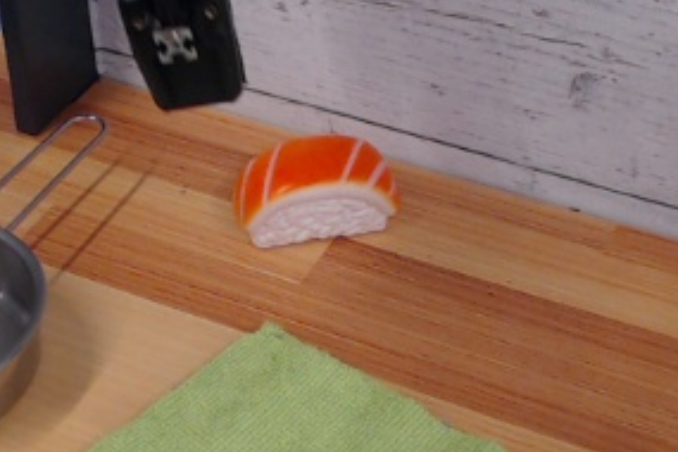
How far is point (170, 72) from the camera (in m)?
0.42
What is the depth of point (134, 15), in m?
0.39
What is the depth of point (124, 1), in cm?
38.7
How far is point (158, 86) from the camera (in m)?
0.41
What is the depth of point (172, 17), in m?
0.38
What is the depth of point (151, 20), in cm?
39.1
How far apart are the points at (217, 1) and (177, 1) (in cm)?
1.3
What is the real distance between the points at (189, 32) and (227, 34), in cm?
1.6
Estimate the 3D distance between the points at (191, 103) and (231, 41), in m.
0.03
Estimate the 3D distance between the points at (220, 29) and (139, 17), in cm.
2.2
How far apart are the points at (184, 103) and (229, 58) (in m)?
0.03
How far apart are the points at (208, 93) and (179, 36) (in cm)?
4.2
